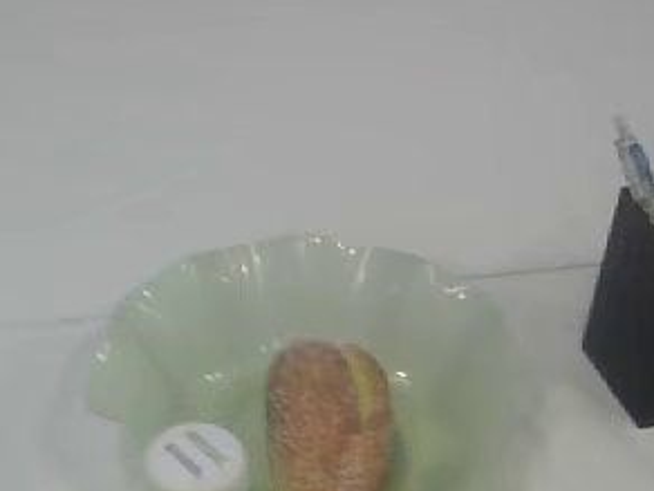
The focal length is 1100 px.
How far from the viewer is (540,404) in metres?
0.60

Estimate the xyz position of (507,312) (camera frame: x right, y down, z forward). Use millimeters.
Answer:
(109, 41, 665)

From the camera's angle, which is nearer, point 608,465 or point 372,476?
point 372,476

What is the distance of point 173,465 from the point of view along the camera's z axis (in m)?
0.33

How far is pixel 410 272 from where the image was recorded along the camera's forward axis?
612 millimetres

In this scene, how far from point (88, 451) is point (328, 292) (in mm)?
158

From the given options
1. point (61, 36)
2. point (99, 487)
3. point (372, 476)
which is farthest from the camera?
point (61, 36)

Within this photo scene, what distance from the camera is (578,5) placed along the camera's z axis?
3.447 feet

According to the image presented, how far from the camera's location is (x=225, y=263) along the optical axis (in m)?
0.61

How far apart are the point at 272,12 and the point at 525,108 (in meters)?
0.26

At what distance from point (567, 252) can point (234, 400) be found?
0.26 meters

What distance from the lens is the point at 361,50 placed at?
0.95 meters

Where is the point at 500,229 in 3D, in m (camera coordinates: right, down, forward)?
(0.116, -0.010, 0.737)

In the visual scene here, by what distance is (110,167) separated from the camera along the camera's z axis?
2.556ft

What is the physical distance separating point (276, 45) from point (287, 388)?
1.649ft

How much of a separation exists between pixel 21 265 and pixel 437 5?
0.52 m

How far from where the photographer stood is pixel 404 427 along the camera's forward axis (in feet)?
1.89

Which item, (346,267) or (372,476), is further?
(346,267)

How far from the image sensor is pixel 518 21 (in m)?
1.01

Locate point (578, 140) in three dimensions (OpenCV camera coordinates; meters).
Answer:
(0.192, -0.080, 0.844)

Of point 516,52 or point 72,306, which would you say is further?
point 516,52

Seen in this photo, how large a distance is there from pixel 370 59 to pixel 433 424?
44.5cm

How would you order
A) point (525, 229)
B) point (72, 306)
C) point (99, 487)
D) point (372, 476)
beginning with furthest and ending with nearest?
1. point (525, 229)
2. point (72, 306)
3. point (99, 487)
4. point (372, 476)
